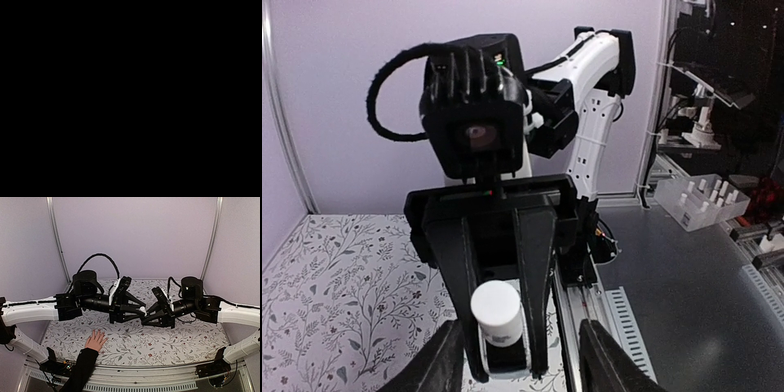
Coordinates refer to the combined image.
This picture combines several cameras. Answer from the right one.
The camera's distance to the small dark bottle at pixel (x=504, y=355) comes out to 0.099 m.
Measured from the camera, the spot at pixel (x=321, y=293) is 0.451 m away.
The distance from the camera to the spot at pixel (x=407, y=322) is 0.423 m.
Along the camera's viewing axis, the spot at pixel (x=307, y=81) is 0.543 m out.
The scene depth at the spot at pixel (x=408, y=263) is 0.546 m.
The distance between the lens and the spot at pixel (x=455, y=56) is 0.088 m.
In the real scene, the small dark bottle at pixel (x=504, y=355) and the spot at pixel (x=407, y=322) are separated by 0.409 m, point to point.
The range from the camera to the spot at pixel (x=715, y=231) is 0.617 m.
